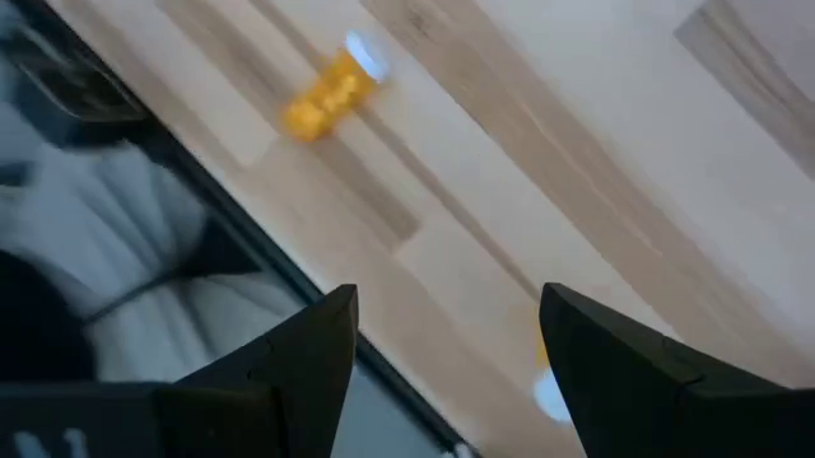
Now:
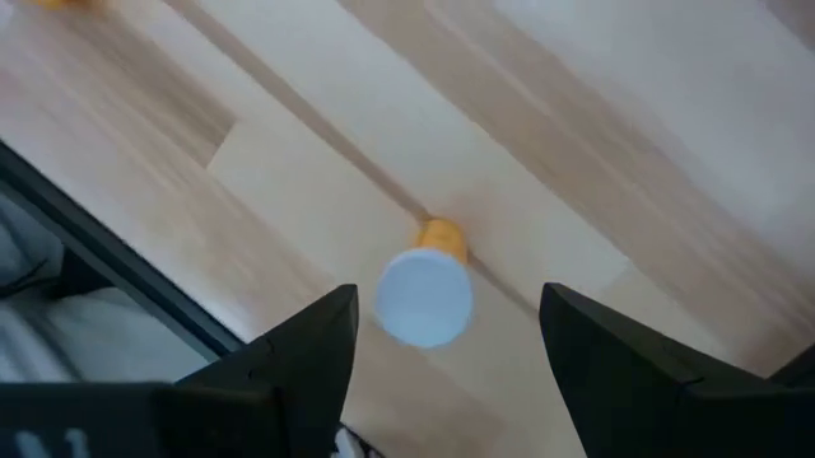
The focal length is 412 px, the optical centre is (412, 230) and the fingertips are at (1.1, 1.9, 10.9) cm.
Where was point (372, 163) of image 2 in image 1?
[516, 265]
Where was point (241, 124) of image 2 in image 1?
[423, 227]
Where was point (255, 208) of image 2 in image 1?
[425, 285]
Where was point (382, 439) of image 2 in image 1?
[490, 452]
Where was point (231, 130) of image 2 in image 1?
[414, 231]
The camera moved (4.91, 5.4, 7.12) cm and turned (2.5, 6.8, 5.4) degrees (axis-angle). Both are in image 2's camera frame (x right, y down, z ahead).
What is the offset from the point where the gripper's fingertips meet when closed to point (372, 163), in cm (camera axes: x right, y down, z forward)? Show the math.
In image 1: (516, 265)
Lens distortion: small
Without the rotation = (516, 265) rotated by (-2.5, -6.8, -5.4) degrees = (469, 275)
Parallax in y = 275 − 163 = 112 px
Pixels from centre = 275 − 230 = 45 px
Depth = (focal length × move down − pixels from centre × move ahead) ÷ parallax = (412 × 5.4 − 45 × 7.12) ÷ 112 = (2224.8 − 320.4) ÷ 112 = 1904.4 ÷ 112 = 17.0 cm
Right of the camera = (x − centre x) × depth ÷ focal length = (372 − 412) × 17.0 ÷ 412 = -1.7 cm
Down from the camera = (y − centre y) × depth ÷ focal length = (163 − 230) × 17.0 ÷ 412 = -2.8 cm
From the fingertips = (right, down, depth) − fingertips = (-1.7, -2.8, 17.0) − (1.1, 1.9, 10.9) = (-2.8, -4.7, 6.1) cm
Would closing now pinch that exact spot? no
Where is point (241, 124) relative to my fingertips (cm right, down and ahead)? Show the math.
In image 1: (423, 227)
Lens distortion: small
Without the rotation = (423, 227) rotated by (-2.5, -6.8, -5.4) degrees = (375, 246)
Parallax in x = 375 − 241 = 134 px
Pixels from centre = 375 − 412 = -37 px
Depth = (focal length × move right − pixels from centre × move ahead) ÷ parallax = (412 × 4.91 − (-37) × 7.12) ÷ 134 = (2022.92 − (-263.44)) ÷ 134 = 2286.36 ÷ 134 = 17.1 cm
Right of the camera = (x − centre x) × depth ÷ focal length = (241 − 412) × 17.1 ÷ 412 = -7.1 cm
Down from the camera = (y − centre y) × depth ÷ focal length = (124 − 230) × 17.1 ÷ 412 = -4.4 cm
From the fingertips = (right, down, depth) − fingertips = (-7.1, -4.4, 17.1) − (1.1, 1.9, 10.9) = (-8.2, -6.3, 6.2) cm
Would closing now pinch that exact spot? no
